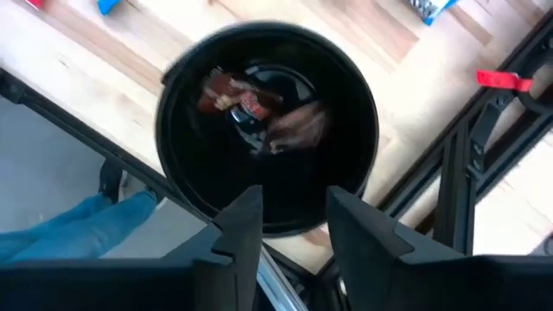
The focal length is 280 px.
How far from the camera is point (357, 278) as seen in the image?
0.08 meters

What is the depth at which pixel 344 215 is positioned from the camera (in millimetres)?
87

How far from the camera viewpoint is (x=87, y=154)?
84.3 cm

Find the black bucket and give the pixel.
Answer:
(269,130)

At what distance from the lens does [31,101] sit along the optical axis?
0.975 feet

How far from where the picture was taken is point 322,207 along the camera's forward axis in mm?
215

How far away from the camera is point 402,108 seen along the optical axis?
11.41 inches

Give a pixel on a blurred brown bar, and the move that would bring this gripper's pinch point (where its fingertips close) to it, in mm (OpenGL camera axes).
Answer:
[238, 97], offset (-39, 61, -105)

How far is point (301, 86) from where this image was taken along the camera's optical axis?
0.26 m

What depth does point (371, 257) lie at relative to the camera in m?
0.07

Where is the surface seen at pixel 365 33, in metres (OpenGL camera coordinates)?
(0.089, 0.118, -0.274)

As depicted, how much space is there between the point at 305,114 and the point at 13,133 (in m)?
1.00

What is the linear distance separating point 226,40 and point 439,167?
24.2 centimetres

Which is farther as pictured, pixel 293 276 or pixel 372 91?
pixel 293 276

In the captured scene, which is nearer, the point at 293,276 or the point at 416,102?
the point at 416,102

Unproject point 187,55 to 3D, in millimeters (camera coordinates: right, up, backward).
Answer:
(-54, 60, -173)

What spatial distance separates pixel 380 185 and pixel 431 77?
12.3cm

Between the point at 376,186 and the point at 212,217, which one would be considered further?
the point at 376,186

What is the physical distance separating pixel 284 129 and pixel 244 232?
18.6 centimetres
